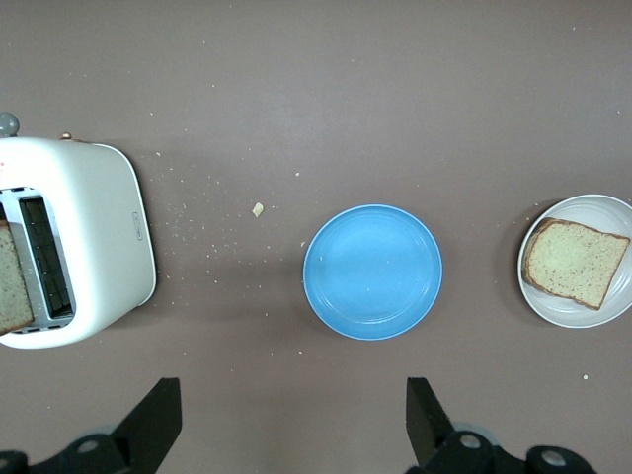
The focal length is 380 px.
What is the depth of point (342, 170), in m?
0.543
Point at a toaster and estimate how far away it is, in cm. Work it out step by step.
Position in the image: (71, 199)
Edges: (78, 141), (78, 341)
Apparent size = 341 - 141 = 200 px
Real size ≈ 22.3 cm
Distance from the camera = focal length · real size / apparent size = 380 · 22.3 / 200 = 42.4 cm
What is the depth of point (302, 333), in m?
0.581
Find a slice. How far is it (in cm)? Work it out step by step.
Position in the image: (571, 261)
Edges: (560, 295), (585, 225)
Apparent size = √((585 - 560)² + (295 - 225)²) = 74 px
Real size ≈ 10.6 cm
Distance from the camera = focal length · real size / apparent size = 380 · 10.6 / 74 = 54.4 cm
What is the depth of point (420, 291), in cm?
56.3
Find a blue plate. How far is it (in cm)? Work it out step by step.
Position in the image: (371, 269)
Edges: (323, 321), (421, 223)
Apparent size = √((421 - 323)² + (321 - 223)²) = 139 px
Real size ≈ 19.9 cm
Distance from the camera = focal length · real size / apparent size = 380 · 19.9 / 139 = 54.4 cm
